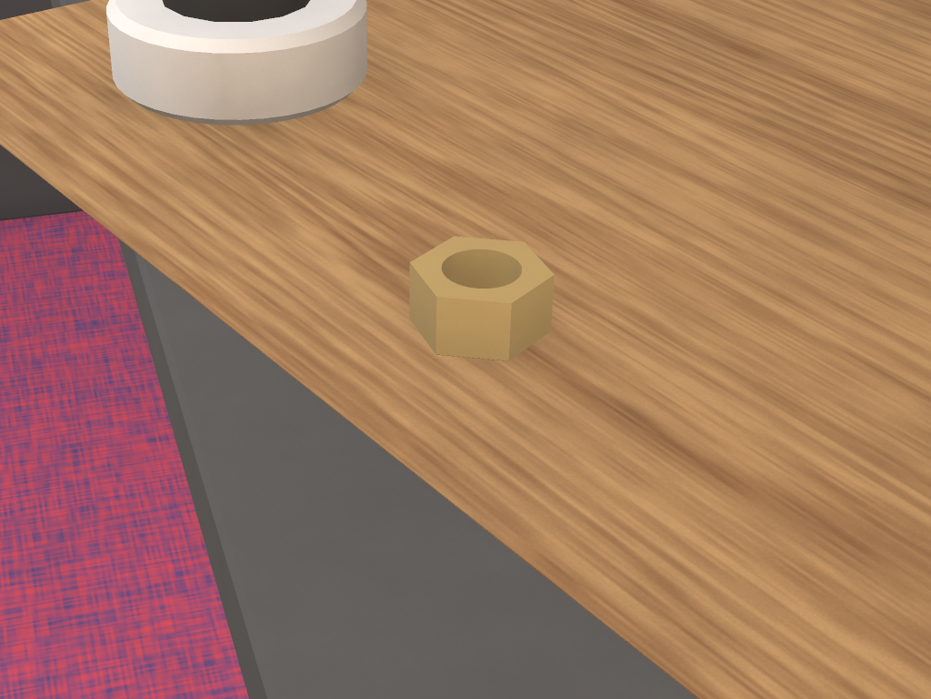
In this picture, how far from the camera is the nut at (x=481, y=311)? Give it in centimeters.
47.8
How far from the camera would you say point (x=0, y=353) is? Give it in centimeters.
179.7
need distance point (x=223, y=57) to the nut at (x=481, y=311)
Give it in centimeters.
18.8
which is nearer, point (x=855, y=355) or point (x=223, y=57)
point (x=855, y=355)
